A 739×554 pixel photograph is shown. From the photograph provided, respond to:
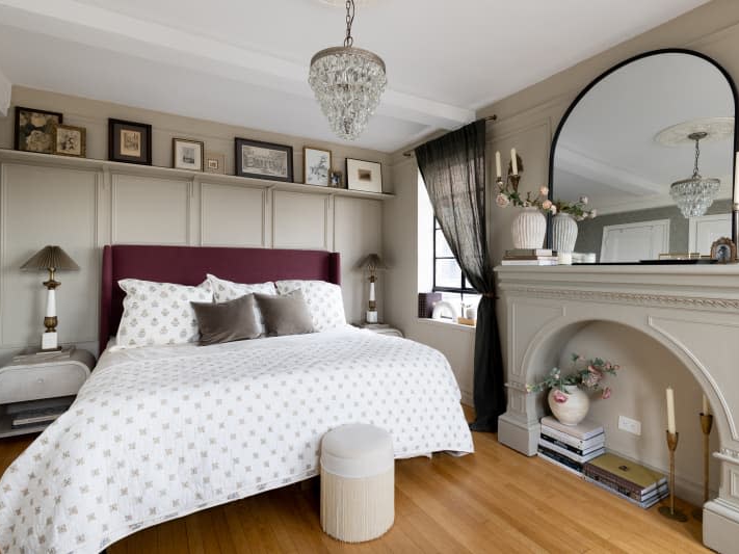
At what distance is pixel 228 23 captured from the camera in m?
2.31

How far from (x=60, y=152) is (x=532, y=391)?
3983mm

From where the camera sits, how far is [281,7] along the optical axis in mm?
2145

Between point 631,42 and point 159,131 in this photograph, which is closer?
point 631,42

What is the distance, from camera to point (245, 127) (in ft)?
12.7

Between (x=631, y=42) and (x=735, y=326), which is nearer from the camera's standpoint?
(x=735, y=326)

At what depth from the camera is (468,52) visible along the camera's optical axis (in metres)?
2.55

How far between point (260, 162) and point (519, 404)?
10.4 feet

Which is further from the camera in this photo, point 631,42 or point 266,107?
point 266,107

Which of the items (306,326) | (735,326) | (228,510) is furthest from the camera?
(306,326)

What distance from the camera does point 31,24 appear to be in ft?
6.89

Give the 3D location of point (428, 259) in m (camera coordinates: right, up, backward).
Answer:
(0.64, 0.19, -4.23)

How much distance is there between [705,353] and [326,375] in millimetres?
1825

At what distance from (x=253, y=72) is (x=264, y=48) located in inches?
6.5

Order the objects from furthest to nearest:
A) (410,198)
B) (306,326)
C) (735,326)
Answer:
(410,198), (306,326), (735,326)

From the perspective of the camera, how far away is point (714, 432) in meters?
2.04

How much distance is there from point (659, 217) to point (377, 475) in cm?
207

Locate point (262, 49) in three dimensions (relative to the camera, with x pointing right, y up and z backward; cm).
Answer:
(-70, 148, -258)

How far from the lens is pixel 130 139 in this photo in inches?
133

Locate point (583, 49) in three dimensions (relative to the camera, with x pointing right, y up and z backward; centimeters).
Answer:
(137, 146, -249)

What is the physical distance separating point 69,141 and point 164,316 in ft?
5.52

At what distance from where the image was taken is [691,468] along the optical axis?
2112 mm

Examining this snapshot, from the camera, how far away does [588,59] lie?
2.57 meters
